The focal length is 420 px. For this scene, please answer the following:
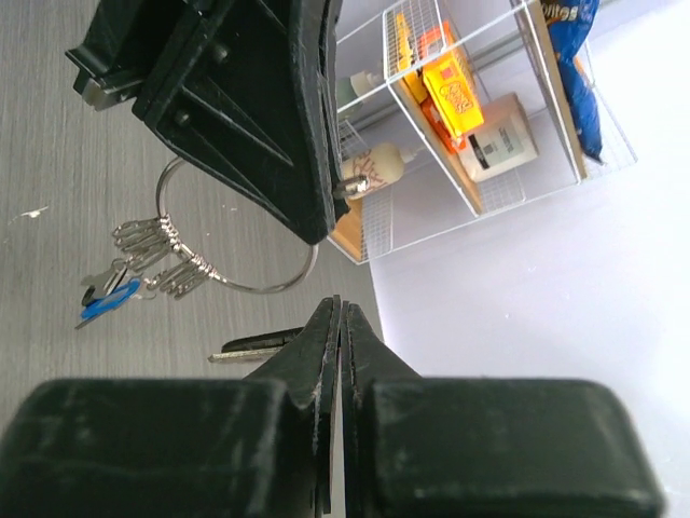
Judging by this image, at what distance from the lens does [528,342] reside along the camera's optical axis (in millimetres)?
696

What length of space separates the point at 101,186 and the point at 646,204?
73.3cm

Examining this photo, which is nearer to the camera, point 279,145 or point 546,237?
point 279,145

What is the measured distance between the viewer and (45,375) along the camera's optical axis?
0.32 metres

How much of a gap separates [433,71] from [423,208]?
0.35 metres

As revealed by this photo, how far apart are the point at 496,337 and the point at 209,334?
486 millimetres

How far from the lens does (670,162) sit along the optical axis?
0.63 m

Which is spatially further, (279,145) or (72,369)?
(72,369)

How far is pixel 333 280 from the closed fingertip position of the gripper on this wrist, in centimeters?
57.5

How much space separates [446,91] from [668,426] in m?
0.55

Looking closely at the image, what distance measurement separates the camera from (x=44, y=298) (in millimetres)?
339

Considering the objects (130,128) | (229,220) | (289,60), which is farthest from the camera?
(229,220)

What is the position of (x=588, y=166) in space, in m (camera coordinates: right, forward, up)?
(0.375, 0.650, 0.142)

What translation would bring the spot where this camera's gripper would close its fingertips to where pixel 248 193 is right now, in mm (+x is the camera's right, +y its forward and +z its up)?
(-37, 20, 44)

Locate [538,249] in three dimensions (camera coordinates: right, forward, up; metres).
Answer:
(0.325, 0.713, 0.015)

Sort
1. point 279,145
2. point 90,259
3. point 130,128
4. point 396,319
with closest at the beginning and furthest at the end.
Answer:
point 279,145
point 90,259
point 130,128
point 396,319

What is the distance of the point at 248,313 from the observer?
0.53 meters

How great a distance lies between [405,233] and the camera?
0.85 m

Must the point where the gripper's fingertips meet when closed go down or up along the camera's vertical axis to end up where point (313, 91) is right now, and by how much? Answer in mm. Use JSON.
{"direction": "up", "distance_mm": 75}

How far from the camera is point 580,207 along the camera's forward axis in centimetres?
68.8

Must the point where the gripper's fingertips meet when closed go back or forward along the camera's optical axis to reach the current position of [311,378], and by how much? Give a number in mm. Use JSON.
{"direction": "back", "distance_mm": 71}

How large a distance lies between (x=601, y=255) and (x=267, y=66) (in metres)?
0.68

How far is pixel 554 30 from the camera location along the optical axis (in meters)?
0.49

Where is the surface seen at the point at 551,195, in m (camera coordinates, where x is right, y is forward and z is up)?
(0.349, 0.715, 0.107)

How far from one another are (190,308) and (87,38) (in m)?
0.36

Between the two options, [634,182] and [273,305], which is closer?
[273,305]

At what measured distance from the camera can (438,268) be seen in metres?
0.80
